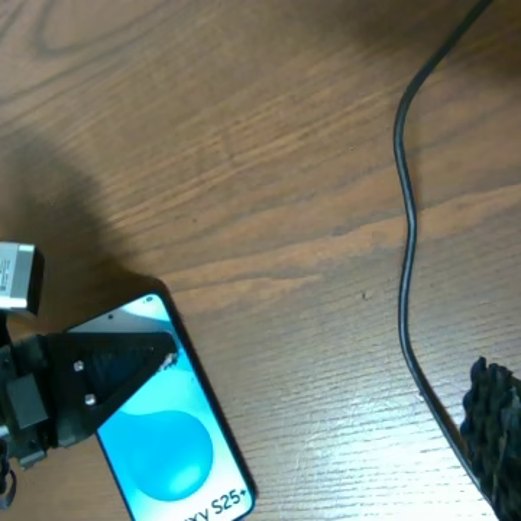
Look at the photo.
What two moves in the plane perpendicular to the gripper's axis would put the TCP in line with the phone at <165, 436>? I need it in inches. left: 1.4 inches, then down: 6.8 inches
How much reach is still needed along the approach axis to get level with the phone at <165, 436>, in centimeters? approx. 16.8 centimeters
